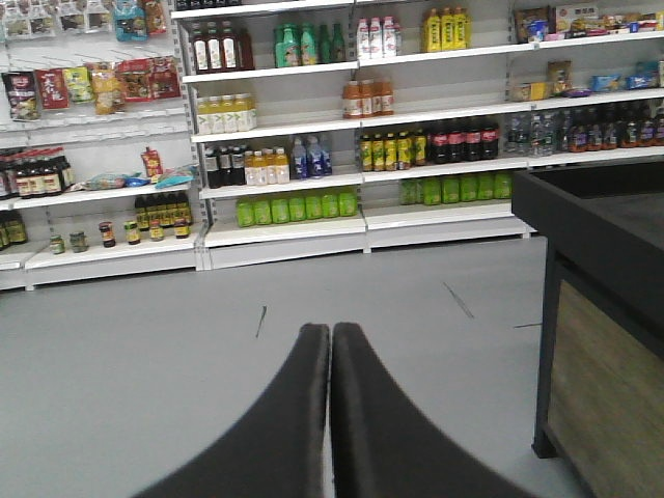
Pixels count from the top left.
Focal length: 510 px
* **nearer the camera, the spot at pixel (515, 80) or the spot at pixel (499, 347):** the spot at pixel (499, 347)
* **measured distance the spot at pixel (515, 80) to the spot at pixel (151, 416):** 2.52 m
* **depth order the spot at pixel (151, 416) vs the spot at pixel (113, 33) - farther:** the spot at pixel (113, 33)
